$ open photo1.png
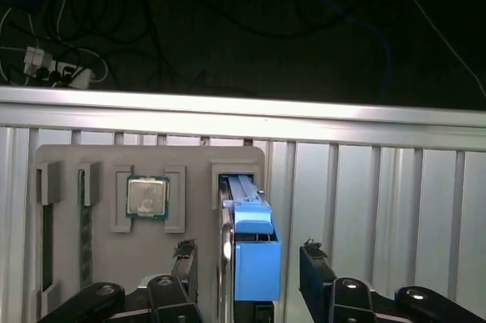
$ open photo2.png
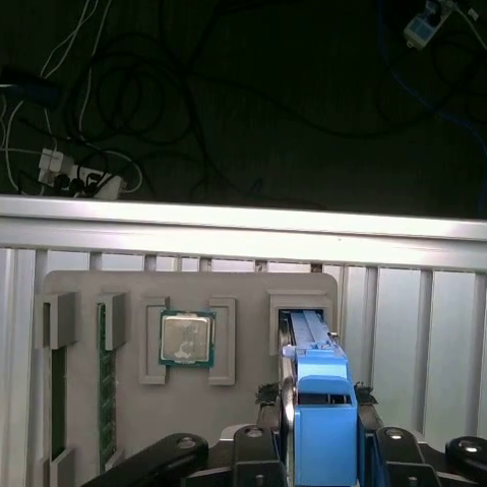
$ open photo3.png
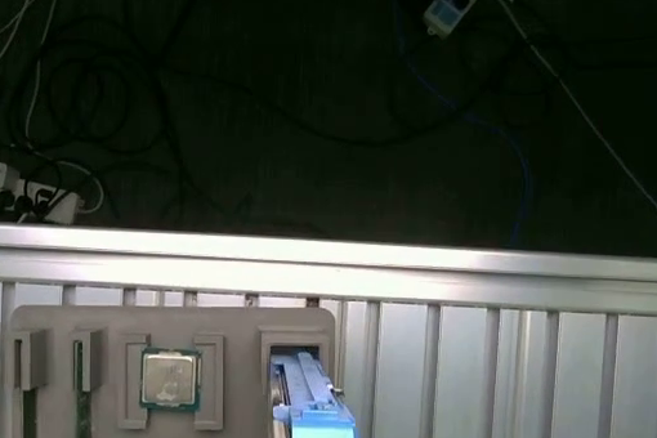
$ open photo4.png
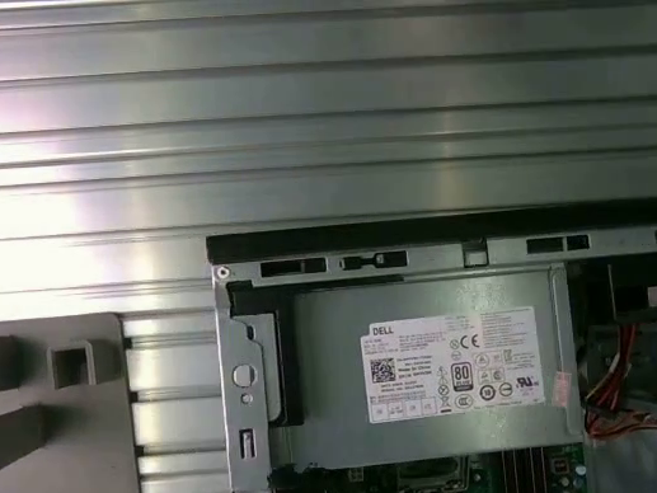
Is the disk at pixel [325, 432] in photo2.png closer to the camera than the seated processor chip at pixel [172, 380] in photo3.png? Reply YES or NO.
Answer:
YES
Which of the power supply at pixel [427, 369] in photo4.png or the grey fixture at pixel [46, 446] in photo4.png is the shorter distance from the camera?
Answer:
the power supply
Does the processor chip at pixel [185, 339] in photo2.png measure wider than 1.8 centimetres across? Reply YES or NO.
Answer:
YES
